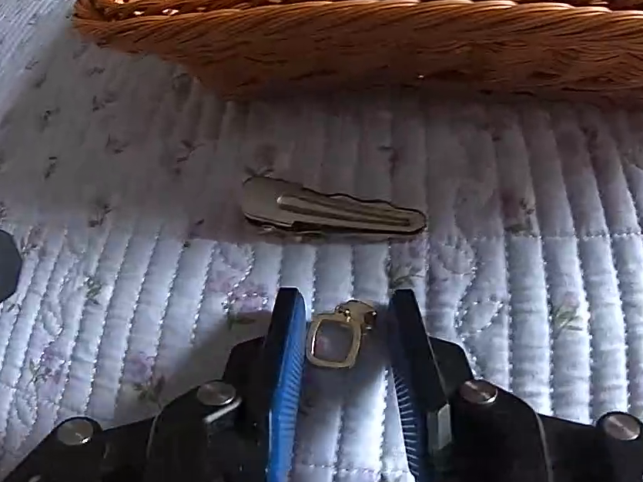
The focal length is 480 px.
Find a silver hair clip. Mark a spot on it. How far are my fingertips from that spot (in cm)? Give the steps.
Where the fingertips would meet: pixel (350, 312), depth: about 12.9 cm
Silver hair clip: pixel (329, 210), depth: about 13.9 cm
Ahead = object depth - fingertip depth = 13.9 - 12.9 = 1.0 cm
Right of the fingertips: about -0.6 cm
Down from the fingertips: about -2.8 cm
Total distance = sqrt(ahead^2 + right^2 + down^2) = sqrt(1.0^2 + (-0.6)^2 + (-2.8)^2) = 3.0 cm
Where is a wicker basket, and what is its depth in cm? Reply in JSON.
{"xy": [472, 40], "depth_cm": 11.4}
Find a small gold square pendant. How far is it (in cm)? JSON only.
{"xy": [336, 339], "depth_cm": 12.3}
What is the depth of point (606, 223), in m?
0.127
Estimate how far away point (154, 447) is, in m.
0.063
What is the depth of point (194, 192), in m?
0.159
